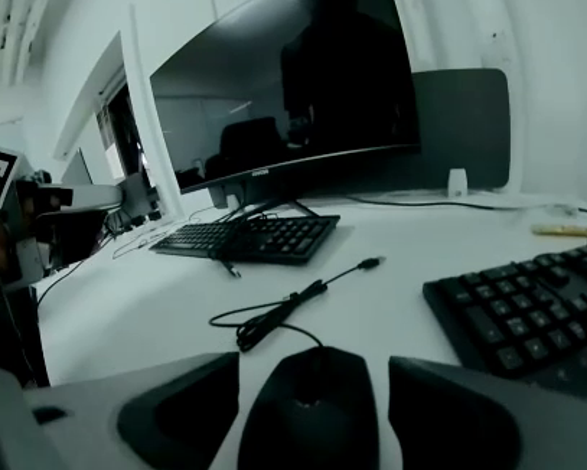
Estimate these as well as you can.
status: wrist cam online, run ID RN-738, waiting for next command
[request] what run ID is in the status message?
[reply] RN-738
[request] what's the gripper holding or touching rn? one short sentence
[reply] A black computer mouse is between the gripper's fingers, but it's not clear whether they're touching it.
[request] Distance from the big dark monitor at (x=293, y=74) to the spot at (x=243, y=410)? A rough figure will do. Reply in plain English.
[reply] approx 463 mm
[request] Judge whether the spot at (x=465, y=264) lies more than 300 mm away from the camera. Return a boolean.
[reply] false
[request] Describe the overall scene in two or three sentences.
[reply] A white office desk runs along a pale wall, with a curved black monitor and black keyboards on it. A black wired mouse with a bundled cable sits close to the camera, near the gripper's fingers. More desk clutter is visible off to the left, and the whole image has a cool, greenish tint.
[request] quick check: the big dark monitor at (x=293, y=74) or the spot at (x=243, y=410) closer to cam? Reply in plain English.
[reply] The spot at (x=243, y=410), I think.
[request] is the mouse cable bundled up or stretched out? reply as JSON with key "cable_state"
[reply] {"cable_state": "bundled up"}
